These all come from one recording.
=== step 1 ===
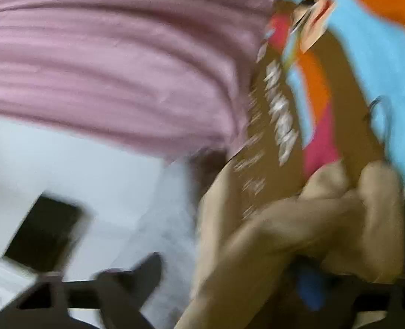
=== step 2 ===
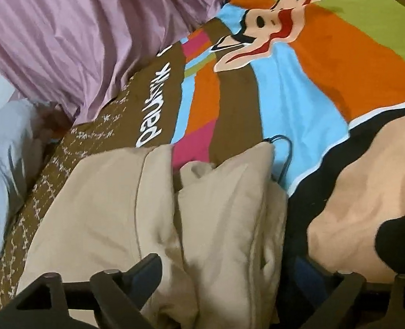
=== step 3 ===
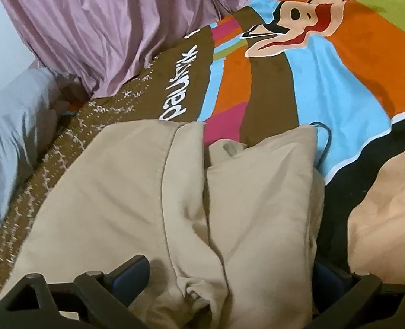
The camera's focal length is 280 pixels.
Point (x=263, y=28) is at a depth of 60.4 centimetres.
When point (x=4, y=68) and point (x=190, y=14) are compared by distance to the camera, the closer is point (x=190, y=14).
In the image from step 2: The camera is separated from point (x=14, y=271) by 52.0 centimetres.
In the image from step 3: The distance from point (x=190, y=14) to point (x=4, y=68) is 112.1 centimetres.
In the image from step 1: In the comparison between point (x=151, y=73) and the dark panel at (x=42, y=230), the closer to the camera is point (x=151, y=73).
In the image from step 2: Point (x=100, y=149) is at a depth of 64.5 centimetres.
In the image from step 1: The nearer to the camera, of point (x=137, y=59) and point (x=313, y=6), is point (x=313, y=6).
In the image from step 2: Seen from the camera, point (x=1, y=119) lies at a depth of 95.5 centimetres.
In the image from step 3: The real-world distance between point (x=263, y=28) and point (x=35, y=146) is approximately 82.6 centimetres.
